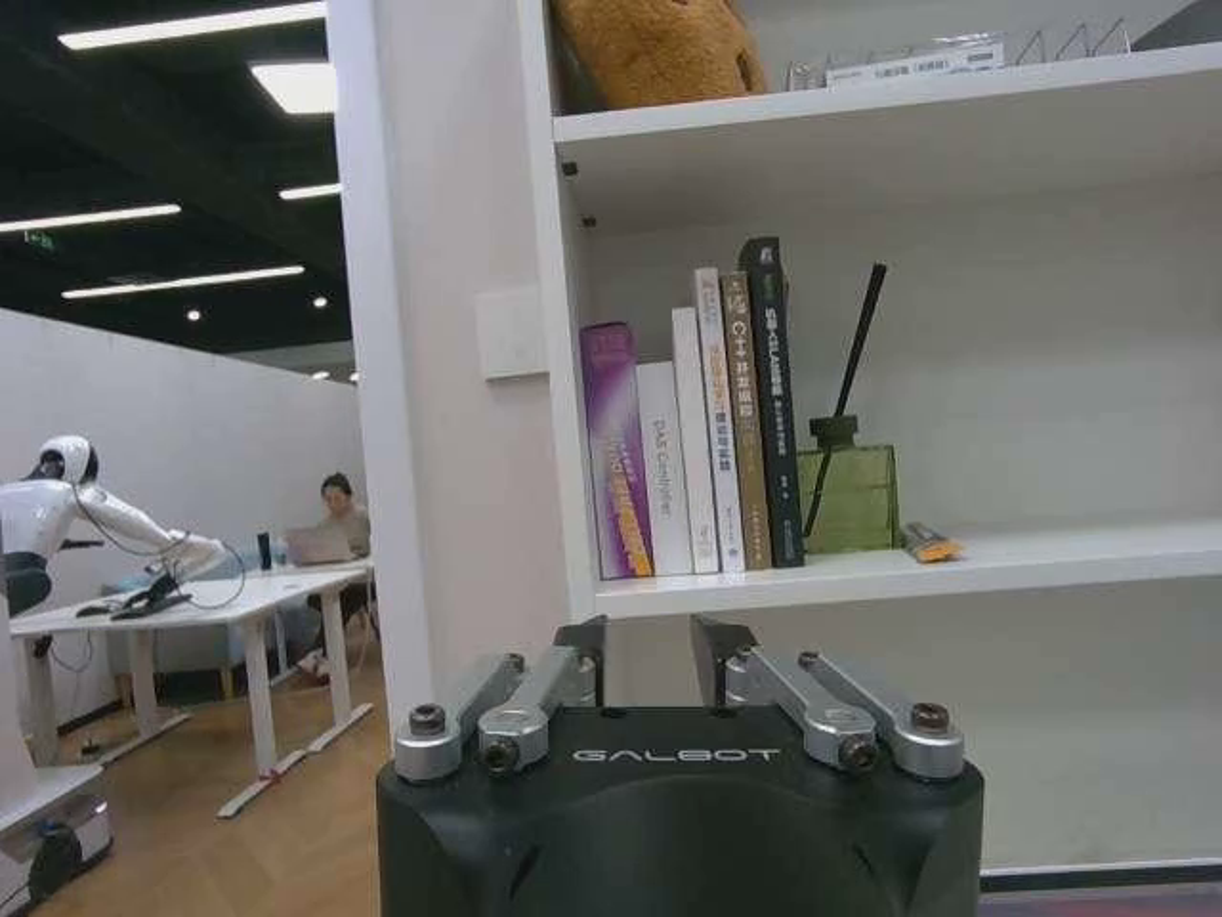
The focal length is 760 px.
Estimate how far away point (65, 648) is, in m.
3.70
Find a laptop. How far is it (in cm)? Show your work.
Location: (312, 545)
Endpoints: (286, 549), (347, 541)
Apparent size = sqrt((347 - 286)**2 + (549 - 541)**2) = 62 px
Real size ~ 36.1 cm
Depth = focal length * real size / apparent size = 760 * 36.1 / 62 = 442.5 cm
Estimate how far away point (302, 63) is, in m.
4.12
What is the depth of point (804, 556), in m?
0.63
